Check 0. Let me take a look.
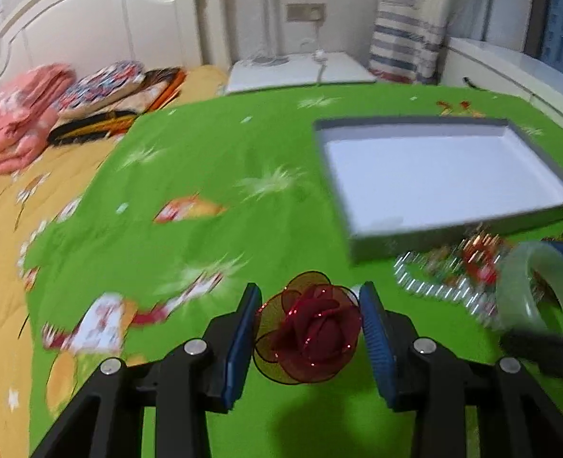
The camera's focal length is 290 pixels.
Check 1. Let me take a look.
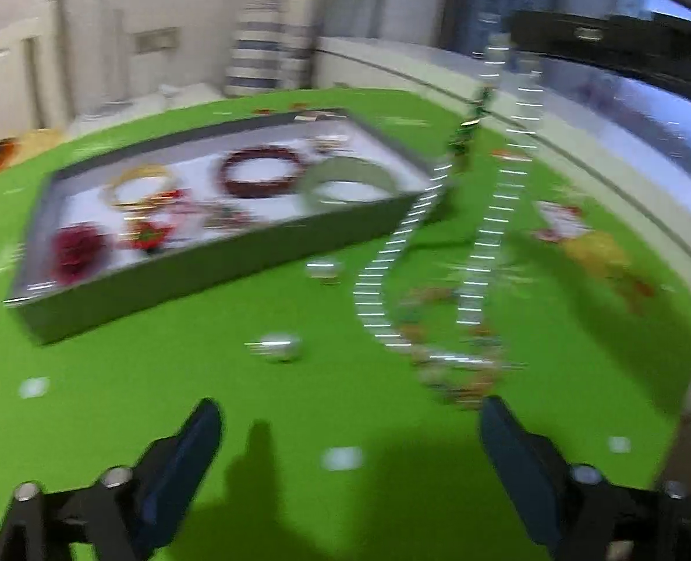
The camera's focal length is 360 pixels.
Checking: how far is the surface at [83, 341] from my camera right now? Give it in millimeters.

152

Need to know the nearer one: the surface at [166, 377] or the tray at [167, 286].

surface at [166, 377]

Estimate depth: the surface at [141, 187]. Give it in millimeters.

255

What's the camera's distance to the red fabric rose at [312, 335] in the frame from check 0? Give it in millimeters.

100

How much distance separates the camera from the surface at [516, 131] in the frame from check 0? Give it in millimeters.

294

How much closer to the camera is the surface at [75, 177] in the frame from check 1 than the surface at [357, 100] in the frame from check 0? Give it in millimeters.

173

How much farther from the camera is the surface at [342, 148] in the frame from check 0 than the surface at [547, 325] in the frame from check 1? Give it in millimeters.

116

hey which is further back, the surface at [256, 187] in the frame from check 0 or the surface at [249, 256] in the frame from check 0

surface at [256, 187] in the frame from check 0

